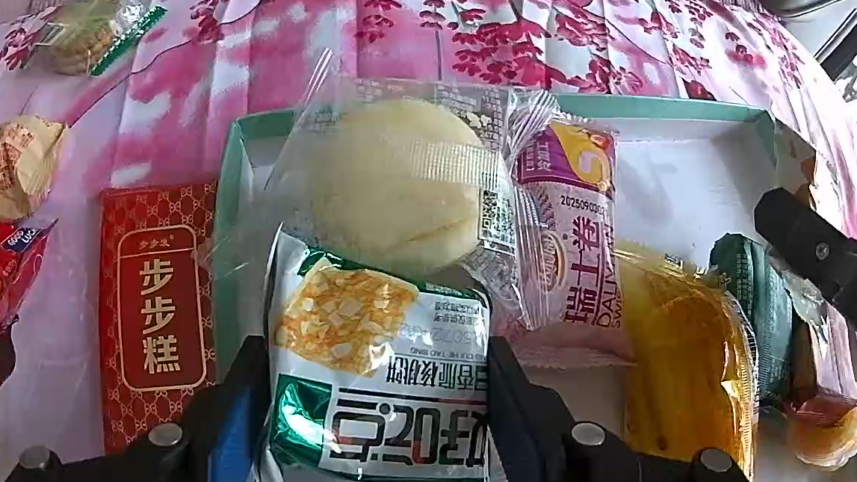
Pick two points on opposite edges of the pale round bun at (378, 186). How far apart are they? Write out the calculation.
Physical size ≈ 4.7 cm
Edge pixels: (310, 184), (479, 190)
Size in the image = sqrt((479 - 310)^2 + (190 - 184)^2) = 169 px
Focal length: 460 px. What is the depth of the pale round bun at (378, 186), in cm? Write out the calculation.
Depth = focal length * physical size / size in the image = 460 * 4.7 / 169 = 12.8 cm
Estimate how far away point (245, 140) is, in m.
0.158
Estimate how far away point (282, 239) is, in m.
0.111
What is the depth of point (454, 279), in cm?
13.0
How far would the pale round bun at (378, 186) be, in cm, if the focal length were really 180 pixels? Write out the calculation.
Depth = focal length * physical size / size in the image = 180 * 4.7 / 169 = 5.0 cm
